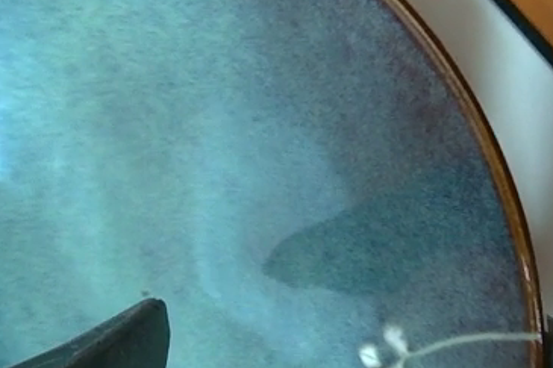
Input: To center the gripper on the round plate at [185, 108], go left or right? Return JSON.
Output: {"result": "left"}
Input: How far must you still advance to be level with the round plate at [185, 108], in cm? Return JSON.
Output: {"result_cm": 4.8}
